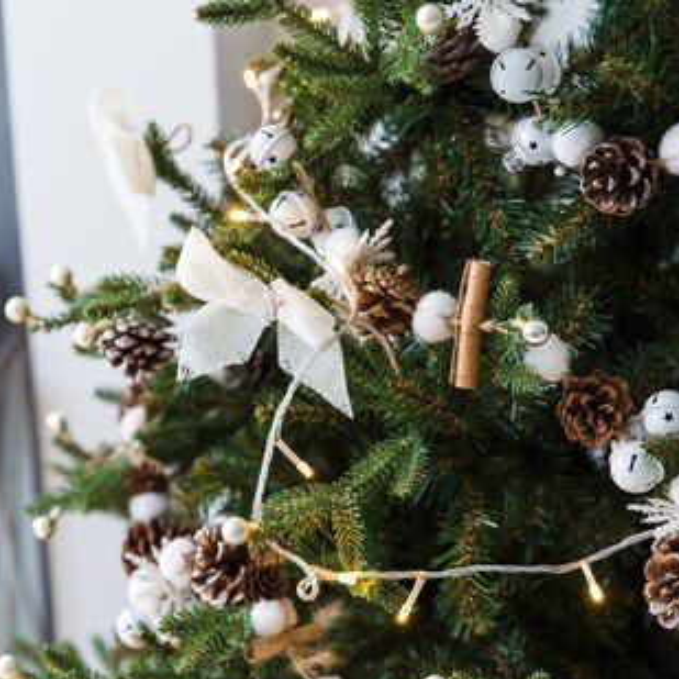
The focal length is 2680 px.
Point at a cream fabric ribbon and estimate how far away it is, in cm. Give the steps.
Position in the image: (251, 317)
Endpoints: (176, 275), (346, 379)
Apparent size = sqrt((346 - 176)**2 + (379 - 275)**2) = 199 px
Real size ~ 8.9 cm
Distance from the camera = focal length * real size / apparent size = 2680 * 8.9 / 199 = 119.9 cm
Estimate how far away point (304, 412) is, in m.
1.252
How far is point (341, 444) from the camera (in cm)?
131.1
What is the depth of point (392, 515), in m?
1.286
